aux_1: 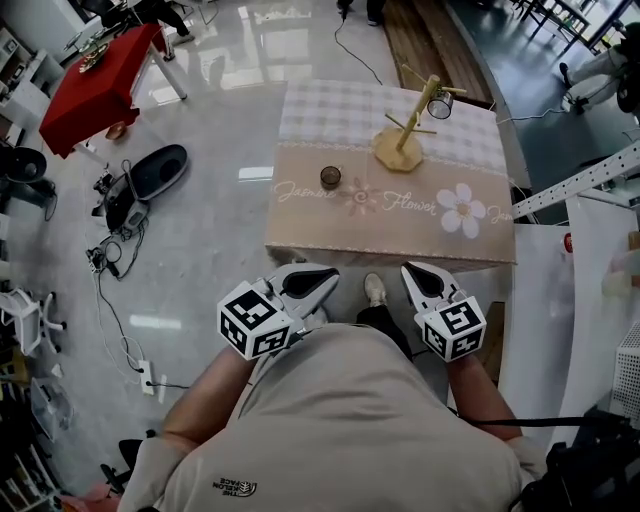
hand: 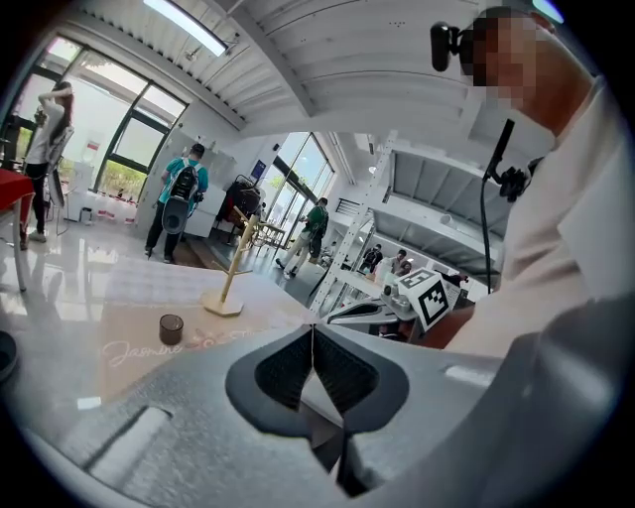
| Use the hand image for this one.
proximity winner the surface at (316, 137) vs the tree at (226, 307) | the tree at (226, 307) |
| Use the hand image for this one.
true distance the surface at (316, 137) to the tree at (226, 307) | 626 cm |
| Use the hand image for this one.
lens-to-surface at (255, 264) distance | 278 cm |
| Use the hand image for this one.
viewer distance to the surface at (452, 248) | 75 cm |
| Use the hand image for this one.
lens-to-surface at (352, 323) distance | 21 cm |
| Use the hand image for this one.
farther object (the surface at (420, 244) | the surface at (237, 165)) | the surface at (237, 165) |
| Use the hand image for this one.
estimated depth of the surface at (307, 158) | 499 cm |
